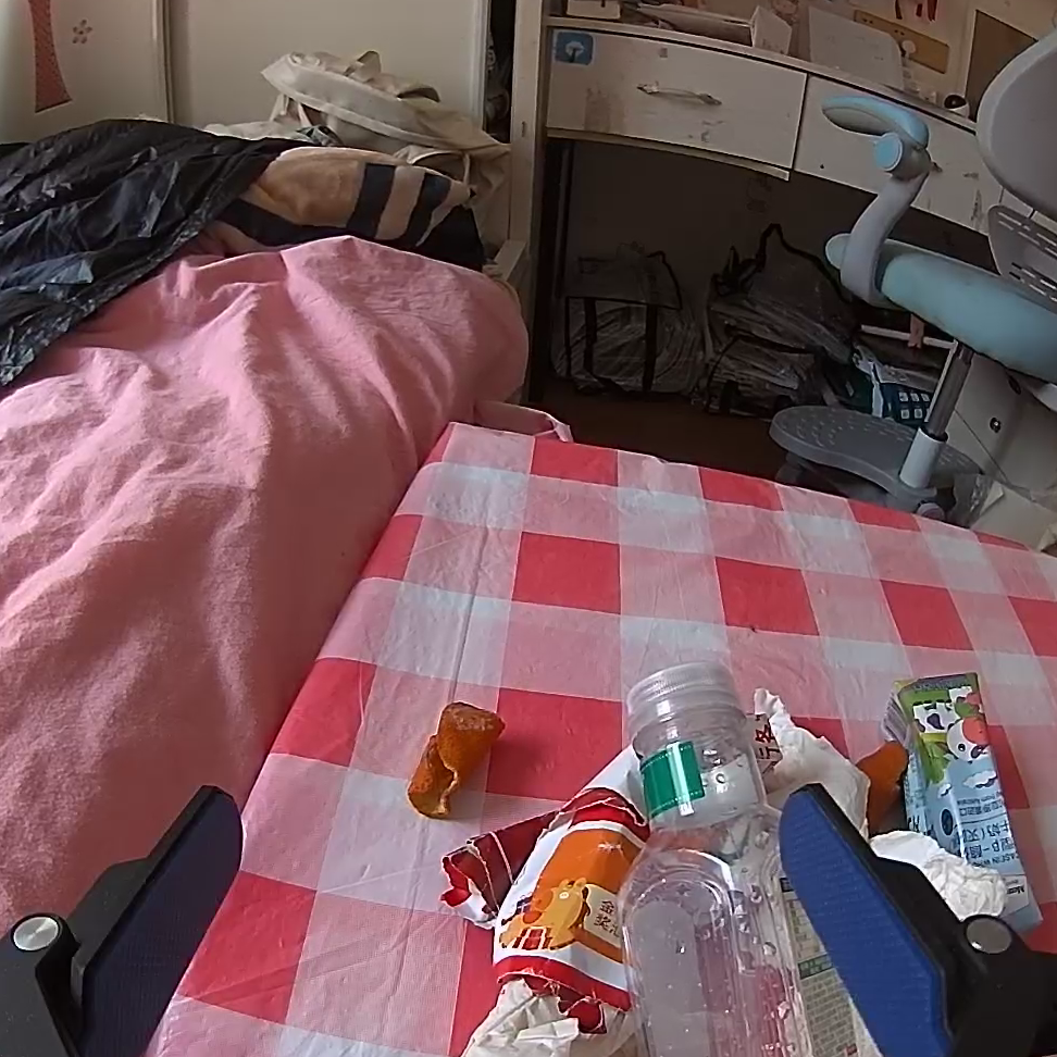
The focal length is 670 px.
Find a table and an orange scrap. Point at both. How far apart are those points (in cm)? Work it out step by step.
Table: pixel (620, 573), depth: about 35.1 cm
Orange scrap: pixel (451, 756), depth: about 24.7 cm
Difference across the image: about 10.9 cm
Depth difference = 35.1 - 24.7 = 10.4 cm
Distance = sqrt(difference across the image^2 + depth difference^2) = sqrt(10.9^2 + 10.4^2) = 15.1 cm
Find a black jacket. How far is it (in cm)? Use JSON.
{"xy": [54, 223], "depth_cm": 46.8}
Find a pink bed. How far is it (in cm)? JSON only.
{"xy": [1, 594], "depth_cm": 24.0}
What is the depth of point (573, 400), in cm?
135.2
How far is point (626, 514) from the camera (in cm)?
38.6
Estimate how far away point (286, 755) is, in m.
0.257
